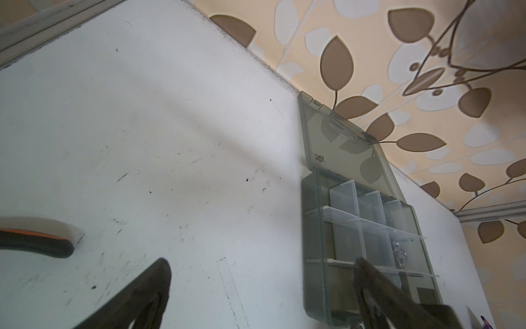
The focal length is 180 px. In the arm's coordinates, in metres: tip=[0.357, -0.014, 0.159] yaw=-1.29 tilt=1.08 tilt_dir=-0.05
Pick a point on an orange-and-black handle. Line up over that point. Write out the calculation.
Orange-and-black handle: pixel (48, 244)
Going straight down, the gripper lands at: (193, 273)
Gap right in the image ≈ -0.121 m
Gap up in the image ≈ 0.017 m
Image right, in the arm's axes = (cos(yaw), sin(yaw)) = (cos(-1.29), sin(-1.29)) = (0.277, -0.961)
Image up, in the arm's axes = (-sin(yaw), cos(yaw)) = (0.961, 0.277)
Move = gap right * image right + gap up * image up = -0.121 * (0.277, -0.961) + 0.017 * (0.961, 0.277) = (-0.017, 0.121) m
New position = tip + move = (0.357, -0.014) + (-0.017, 0.121) = (0.340, 0.107) m
Distance to move = sqrt((-0.017)^2 + 0.121^2) = 0.122 m
Lined up already (within 0.02 m)? 0.122 >= 0.02, so no
